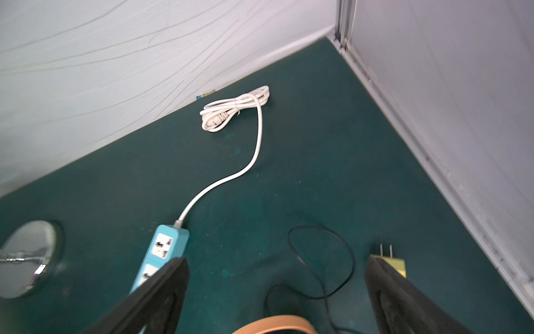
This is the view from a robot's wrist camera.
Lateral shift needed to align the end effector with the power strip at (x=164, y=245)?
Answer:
7.7 inches to the left.
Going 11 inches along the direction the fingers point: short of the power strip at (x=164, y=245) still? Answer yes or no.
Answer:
No.
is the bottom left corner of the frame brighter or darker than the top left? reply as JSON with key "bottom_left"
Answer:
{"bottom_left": "darker"}
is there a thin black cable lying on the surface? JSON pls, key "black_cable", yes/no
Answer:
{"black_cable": "yes"}
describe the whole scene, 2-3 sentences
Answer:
A dark green surface with pale, sheet-like walls behind it and to the right. A blue and white power strip lies at lower left with its white cord running up to a bundled coil, and there's a thin black cable and a small yellowish plug with prongs on the right. Dark gripper fingers poke in at the bottom, with part of an orange-tan rounded object between them and a round silvery object at the left edge.
